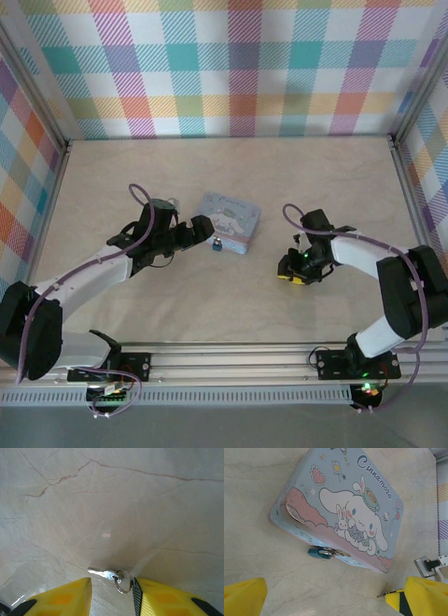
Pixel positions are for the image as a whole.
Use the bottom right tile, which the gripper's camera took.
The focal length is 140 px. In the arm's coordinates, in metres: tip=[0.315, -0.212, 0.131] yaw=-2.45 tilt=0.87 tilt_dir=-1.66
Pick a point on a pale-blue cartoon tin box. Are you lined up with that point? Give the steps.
Pale-blue cartoon tin box: pixel (346, 507)
Where the gripper would land if lowered straight down: (279, 567)
Gap right in the image: about 0.045 m
Gap up in the image: about 0.070 m
Image right, in the arm's axes = (cos(yaw), sin(yaw)) = (cos(-2.45), sin(-2.45)) = (-0.770, -0.638)
Image up, in the arm's axes = (-sin(yaw), cos(yaw)) = (0.638, -0.770)
Move = gap right * image right + gap up * image up = 0.045 * (-0.770, -0.638) + 0.070 * (0.638, -0.770) = (0.010, -0.083) m
Target = tip + move = (0.315, -0.212) + (0.010, -0.083) = (0.325, -0.295) m
Length of the move = sqrt(0.010^2 + (-0.083)^2) = 0.084 m
Lined up (within 0.02 m)? 0.084 >= 0.02, so no
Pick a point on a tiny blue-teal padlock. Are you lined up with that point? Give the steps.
Tiny blue-teal padlock: pixel (317, 553)
Where the gripper would land if lowered straight down: (279, 567)
Gap right in the image: about 0.042 m
Gap up in the image: about 0.018 m
Image right, in the arm's axes = (cos(yaw), sin(yaw)) = (cos(-2.45), sin(-2.45)) = (-0.770, -0.638)
Image up, in the arm's axes = (-sin(yaw), cos(yaw)) = (0.638, -0.770)
Move = gap right * image right + gap up * image up = 0.042 * (-0.770, -0.638) + 0.018 * (0.638, -0.770) = (-0.021, -0.041) m
Target = tip + move = (0.315, -0.212) + (-0.021, -0.041) = (0.294, -0.253) m
Length of the move = sqrt((-0.021)^2 + (-0.041)^2) = 0.046 m
Lined up (within 0.02 m)? 0.046 >= 0.02, so no
